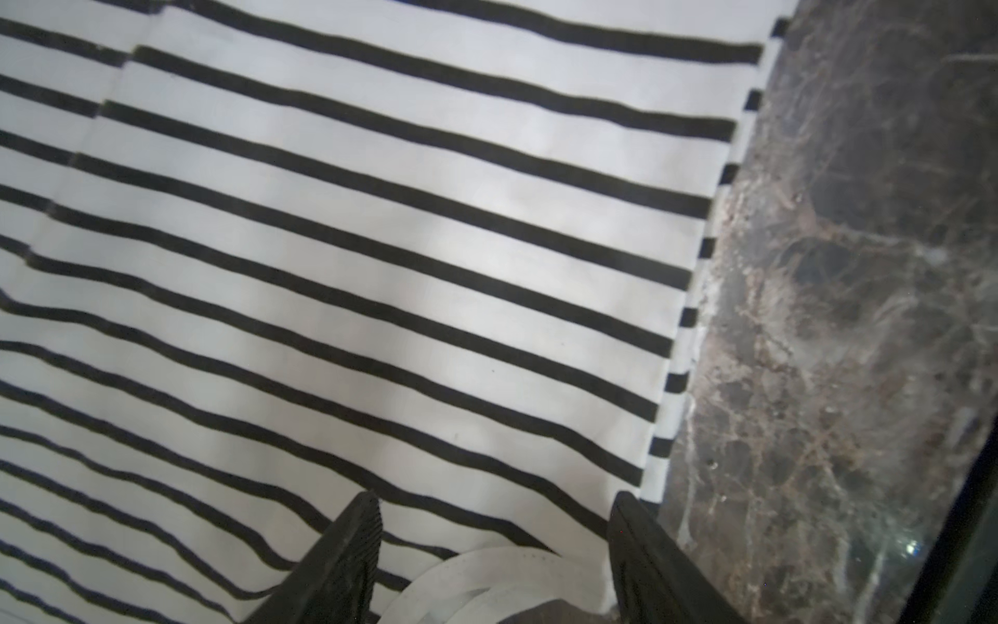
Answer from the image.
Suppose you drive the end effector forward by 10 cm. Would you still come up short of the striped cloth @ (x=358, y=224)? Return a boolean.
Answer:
False
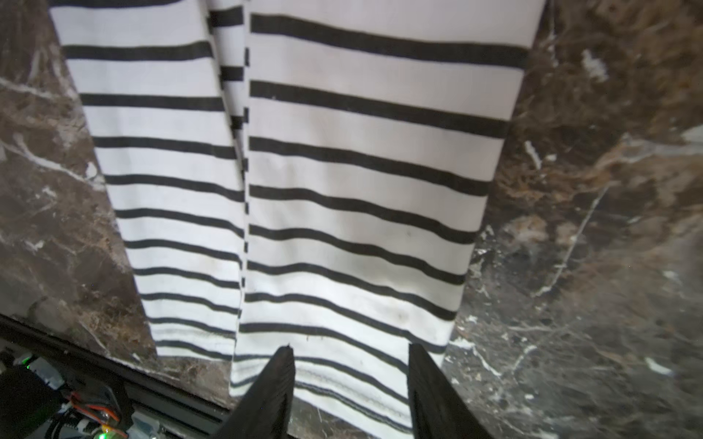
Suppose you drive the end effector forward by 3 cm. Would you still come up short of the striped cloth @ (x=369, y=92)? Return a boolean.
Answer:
True
